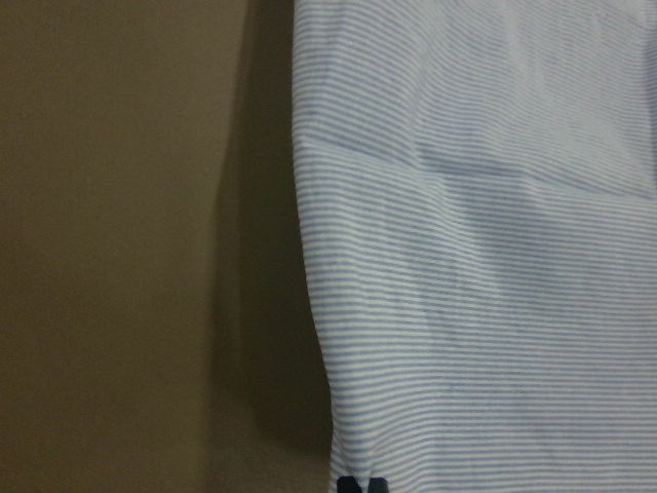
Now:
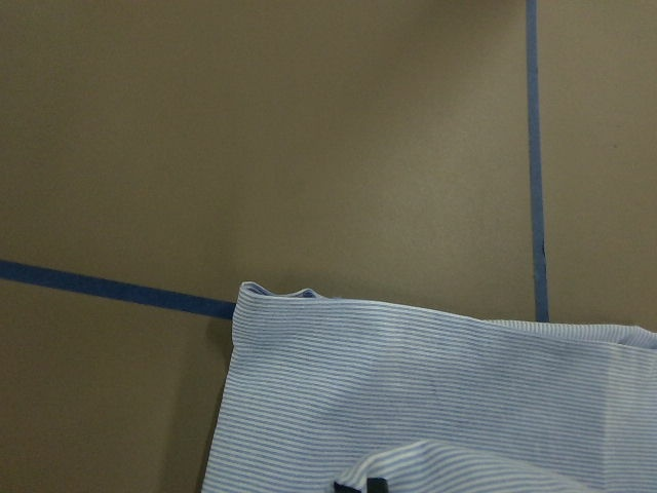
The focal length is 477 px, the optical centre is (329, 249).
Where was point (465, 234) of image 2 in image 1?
out of view
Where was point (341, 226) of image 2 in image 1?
out of view
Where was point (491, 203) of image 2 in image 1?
out of view
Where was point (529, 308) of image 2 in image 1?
out of view
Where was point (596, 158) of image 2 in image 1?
out of view
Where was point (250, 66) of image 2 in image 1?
out of view
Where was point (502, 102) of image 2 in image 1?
out of view
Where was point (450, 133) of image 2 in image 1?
out of view
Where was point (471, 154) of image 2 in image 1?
out of view
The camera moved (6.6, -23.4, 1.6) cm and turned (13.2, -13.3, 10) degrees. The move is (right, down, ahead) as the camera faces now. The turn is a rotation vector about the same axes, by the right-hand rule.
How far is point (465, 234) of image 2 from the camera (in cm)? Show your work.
Same point in image 1: out of view, so can't triangulate
Depth by eye ~ 31.6 cm
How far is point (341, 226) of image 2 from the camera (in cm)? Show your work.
Same point in image 1: out of view, so can't triangulate
Depth by eye ~ 30.0 cm
